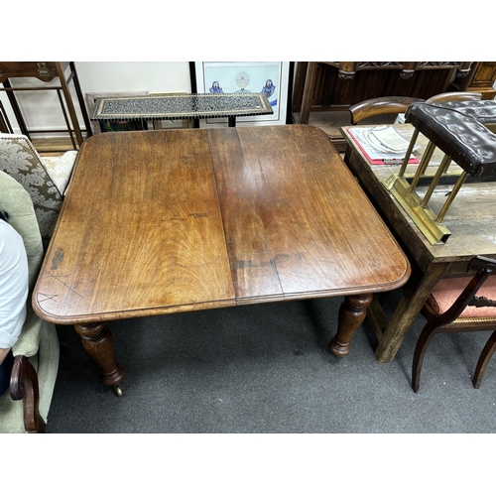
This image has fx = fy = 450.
Out of the framed picture seen at (244, 84) and the pile of papers, the one further from the camera is the framed picture.
The maximum extent of the pile of papers is roughly 1 foot.
